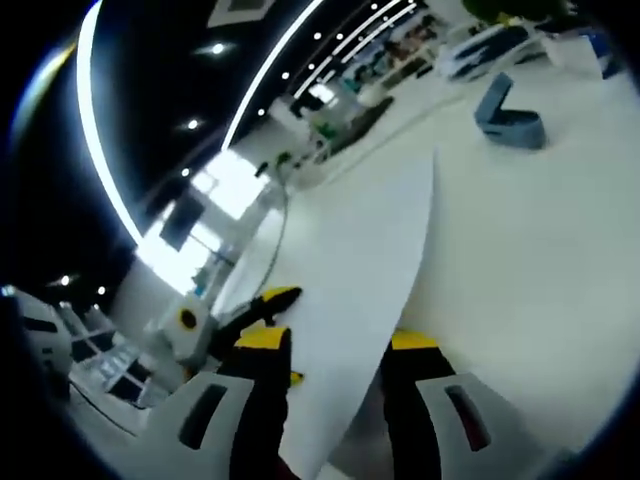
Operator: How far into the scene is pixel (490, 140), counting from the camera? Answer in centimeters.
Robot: 14.4 centimeters
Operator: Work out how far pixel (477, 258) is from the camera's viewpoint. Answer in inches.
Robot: 4.1 inches
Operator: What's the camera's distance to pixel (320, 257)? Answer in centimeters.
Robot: 27.5 centimeters
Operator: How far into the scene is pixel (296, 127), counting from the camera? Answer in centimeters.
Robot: 516.3 centimeters
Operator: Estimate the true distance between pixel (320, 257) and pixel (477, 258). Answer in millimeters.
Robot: 200 millimeters
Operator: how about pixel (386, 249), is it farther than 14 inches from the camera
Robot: no
